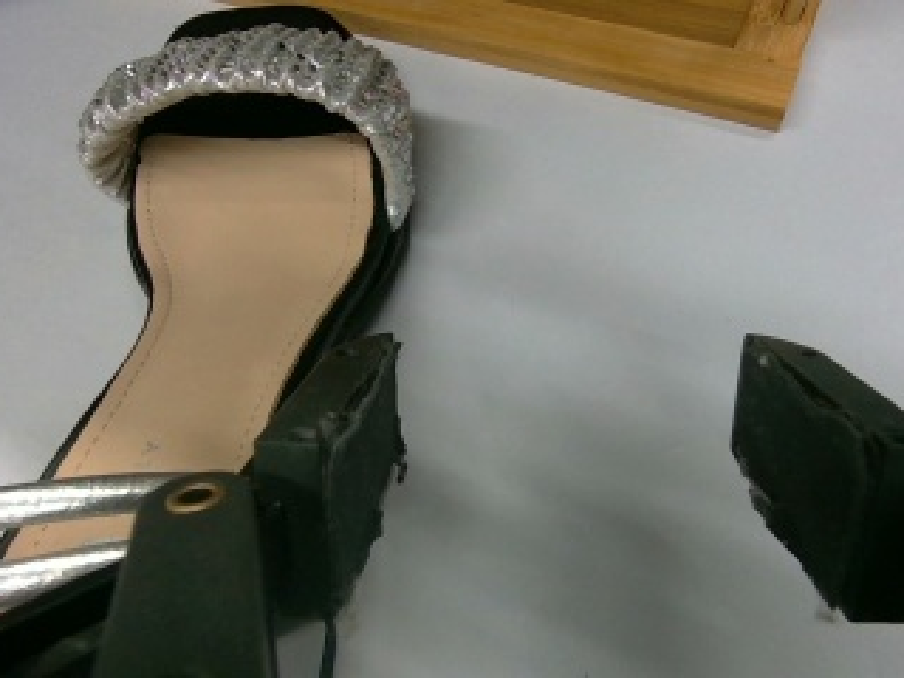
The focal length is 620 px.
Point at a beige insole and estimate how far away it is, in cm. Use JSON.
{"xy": [252, 204], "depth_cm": 17.6}
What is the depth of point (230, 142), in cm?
18.9
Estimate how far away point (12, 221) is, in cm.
20.5
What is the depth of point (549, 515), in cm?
14.8
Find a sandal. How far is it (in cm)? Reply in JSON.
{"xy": [250, 128], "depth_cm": 19.4}
